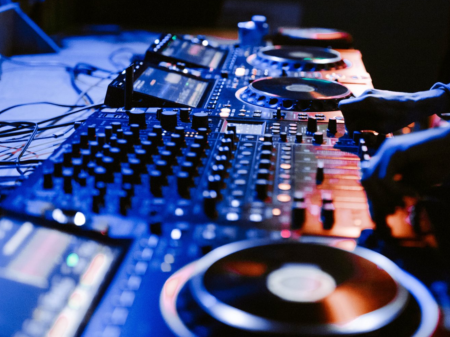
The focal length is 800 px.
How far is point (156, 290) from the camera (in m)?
0.637
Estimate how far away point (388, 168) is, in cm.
71.5
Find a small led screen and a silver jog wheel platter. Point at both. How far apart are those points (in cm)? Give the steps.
Small led screen: at (20, 288), depth ≈ 61.7 cm
Silver jog wheel platter: at (296, 305), depth ≈ 61.1 cm
Difference across the image ≈ 21.2 cm
Depth difference = 61.7 − 61.1 = 0.6 cm
Distance = √(difference across the image² + depth difference²) = √(21.2² + 0.6²) = 21.2 cm
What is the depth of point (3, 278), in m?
0.622
